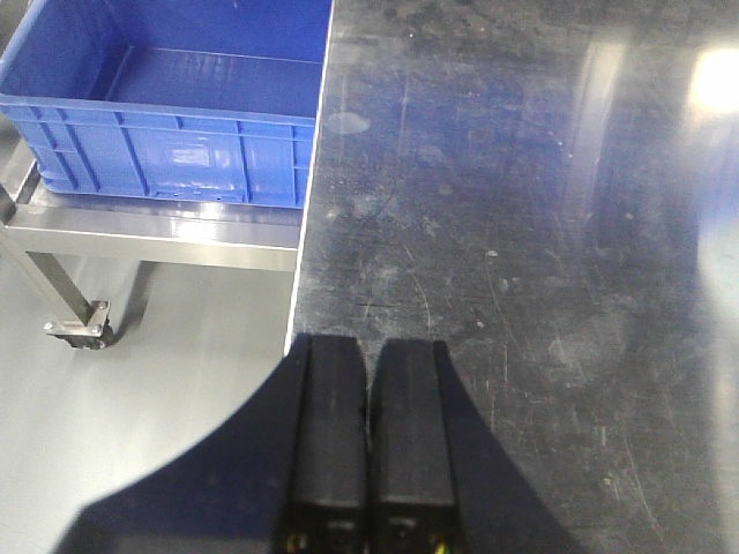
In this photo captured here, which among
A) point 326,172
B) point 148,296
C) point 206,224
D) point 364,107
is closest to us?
point 326,172

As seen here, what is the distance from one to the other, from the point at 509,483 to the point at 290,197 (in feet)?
2.373

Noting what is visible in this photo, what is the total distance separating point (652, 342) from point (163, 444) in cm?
94.3

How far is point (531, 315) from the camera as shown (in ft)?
0.876

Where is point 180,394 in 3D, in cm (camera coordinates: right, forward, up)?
(-33.1, 107.6, -27.0)

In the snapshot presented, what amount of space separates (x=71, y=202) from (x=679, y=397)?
749mm

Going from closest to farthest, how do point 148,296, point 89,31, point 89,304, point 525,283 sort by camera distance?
1. point 525,283
2. point 89,31
3. point 89,304
4. point 148,296

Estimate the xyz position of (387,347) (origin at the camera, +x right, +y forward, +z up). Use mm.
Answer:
(6, 110, -19)

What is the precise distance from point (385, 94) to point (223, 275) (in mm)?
944

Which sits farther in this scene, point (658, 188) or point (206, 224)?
point (206, 224)

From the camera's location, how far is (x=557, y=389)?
24.8 cm

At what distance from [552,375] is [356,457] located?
189 millimetres

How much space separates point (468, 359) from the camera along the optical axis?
0.253 meters

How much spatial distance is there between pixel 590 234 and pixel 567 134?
7.3cm

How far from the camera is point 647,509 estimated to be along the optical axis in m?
0.223

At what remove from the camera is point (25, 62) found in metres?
0.715

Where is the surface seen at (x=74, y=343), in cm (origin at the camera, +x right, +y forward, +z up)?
(-52.7, 107.3, -17.4)

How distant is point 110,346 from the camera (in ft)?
3.680

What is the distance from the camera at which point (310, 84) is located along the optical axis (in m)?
0.954

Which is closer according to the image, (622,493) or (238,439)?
(238,439)

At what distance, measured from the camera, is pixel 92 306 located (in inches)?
40.68

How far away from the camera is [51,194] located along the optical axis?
778 mm

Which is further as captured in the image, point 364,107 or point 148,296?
point 148,296
